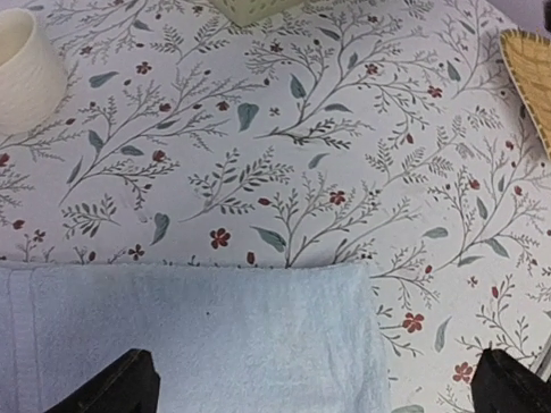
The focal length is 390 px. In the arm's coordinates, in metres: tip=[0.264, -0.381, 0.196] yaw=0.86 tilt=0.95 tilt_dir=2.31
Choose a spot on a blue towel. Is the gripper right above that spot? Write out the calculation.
Blue towel: pixel (270, 362)
Where the gripper would land: (272, 374)
Offset right in the picture ≈ -0.002 m
Offset up in the picture ≈ 0.009 m
Picture right, in the arm's axes = (cos(yaw), sin(yaw)) = (cos(0.86), sin(0.86)) = (0.652, 0.758)
Picture up, in the arm's axes = (-sin(yaw), cos(yaw)) = (-0.758, 0.652)
Move = offset right × picture right + offset up × picture up = -0.002 × (0.652, 0.758) + 0.009 × (-0.758, 0.652) = (-0.008, 0.004) m
Goal = tip + move = (0.264, -0.381) + (-0.008, 0.004) = (0.256, -0.377) m
Length of the move = √((-0.008)² + 0.004²) = 0.009 m
Lined up (within 0.02 m)? 0.009 < 0.02, so yes
